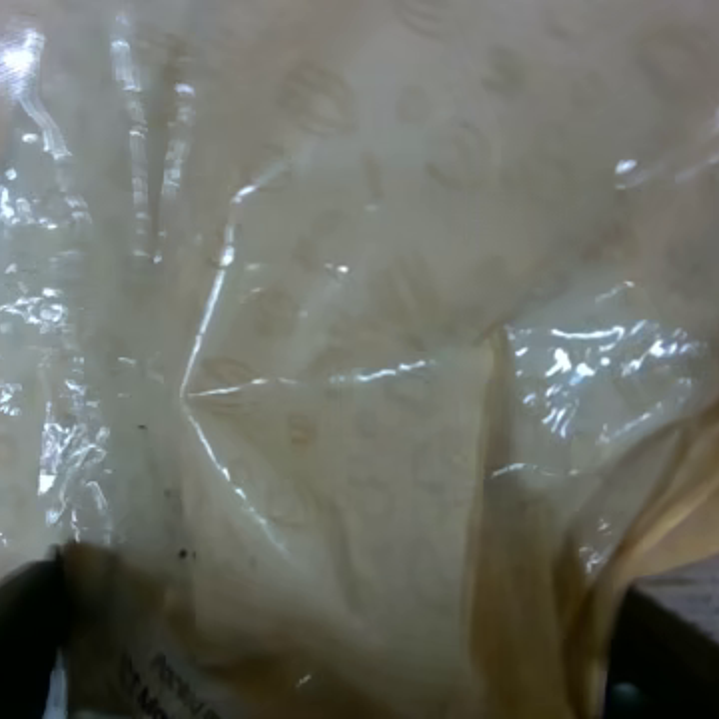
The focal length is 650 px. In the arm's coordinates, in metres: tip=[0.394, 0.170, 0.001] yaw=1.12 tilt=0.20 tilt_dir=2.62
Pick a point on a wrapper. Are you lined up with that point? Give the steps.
Wrapper: at (436, 316)
Spot straight below the gripper: (315, 582)
Error right in the picture ~ 0.018 m
Error up in the picture ~ 0.040 m
Picture right, in the arm's axes = (cos(yaw), sin(yaw)) = (cos(1.12), sin(1.12)) = (0.436, 0.900)
Picture up, in the arm's axes = (-sin(yaw), cos(yaw)) = (-0.900, 0.436)
Move = error right * picture right + error up * picture up = 0.018 * (0.436, 0.900) + 0.040 * (-0.900, 0.436) = (-0.028, 0.034) m
Goal = tip + move = (0.394, 0.170) + (-0.028, 0.034) = (0.366, 0.204) m
Length of the move = sqrt((-0.028)**2 + 0.034**2) = 0.044 m
Lined up (within 0.02 m)? 0.044 >= 0.02, so no
